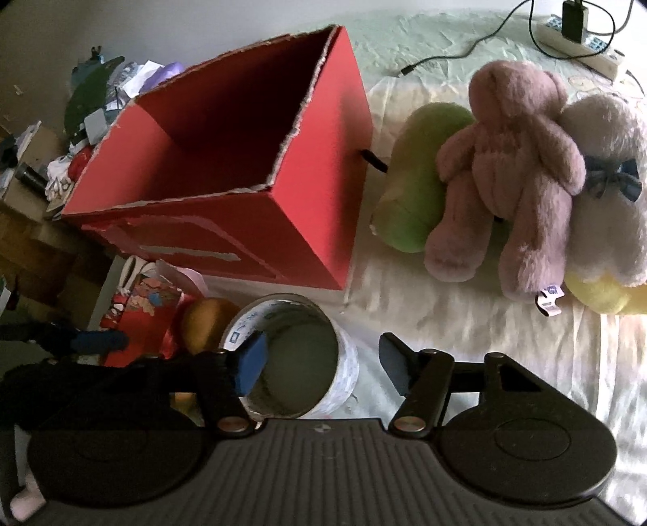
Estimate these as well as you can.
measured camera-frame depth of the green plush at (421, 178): 19 centimeters
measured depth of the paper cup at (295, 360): 23 centimeters
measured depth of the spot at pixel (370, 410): 20 centimeters
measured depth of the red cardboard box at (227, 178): 34 centimeters
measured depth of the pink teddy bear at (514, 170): 14 centimeters
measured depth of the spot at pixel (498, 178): 15 centimeters
